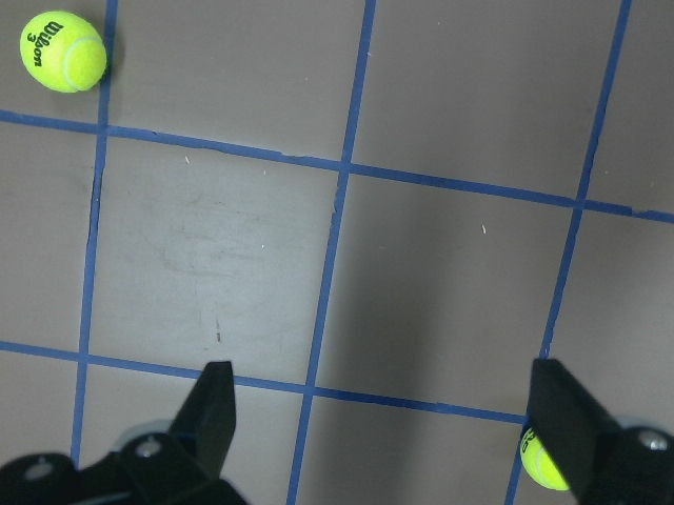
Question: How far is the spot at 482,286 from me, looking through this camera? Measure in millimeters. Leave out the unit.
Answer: 509

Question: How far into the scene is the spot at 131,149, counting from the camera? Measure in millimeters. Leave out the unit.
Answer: 482

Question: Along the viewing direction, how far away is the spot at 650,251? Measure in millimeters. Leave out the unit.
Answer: 506

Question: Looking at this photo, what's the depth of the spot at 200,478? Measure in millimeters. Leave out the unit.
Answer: 83

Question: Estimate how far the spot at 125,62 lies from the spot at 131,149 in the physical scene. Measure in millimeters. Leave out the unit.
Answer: 82

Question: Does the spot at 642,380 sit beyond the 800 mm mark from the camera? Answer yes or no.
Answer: no

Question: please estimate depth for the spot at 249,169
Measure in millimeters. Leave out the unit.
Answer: 487

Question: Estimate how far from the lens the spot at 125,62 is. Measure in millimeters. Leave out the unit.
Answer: 469

